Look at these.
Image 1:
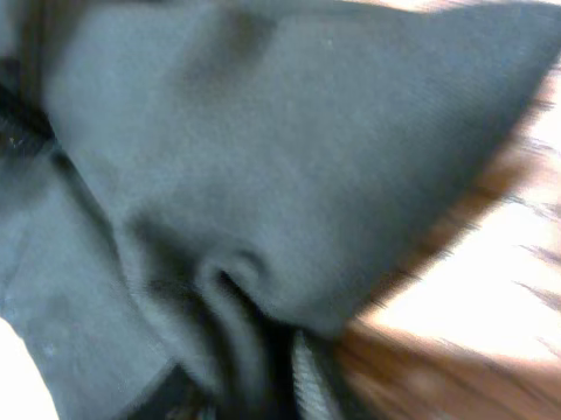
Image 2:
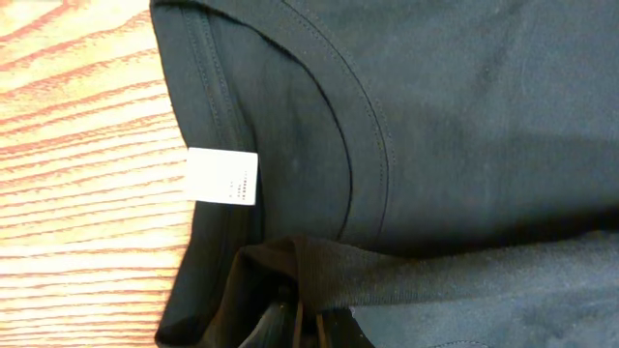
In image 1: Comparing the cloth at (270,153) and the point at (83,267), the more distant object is the point at (83,267).
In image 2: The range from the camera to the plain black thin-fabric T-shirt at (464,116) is 170 millimetres.
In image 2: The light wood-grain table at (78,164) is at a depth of 156 millimetres.
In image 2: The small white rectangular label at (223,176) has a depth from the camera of 158 millimetres.
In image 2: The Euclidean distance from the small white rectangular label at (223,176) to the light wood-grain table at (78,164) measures 73 millimetres.
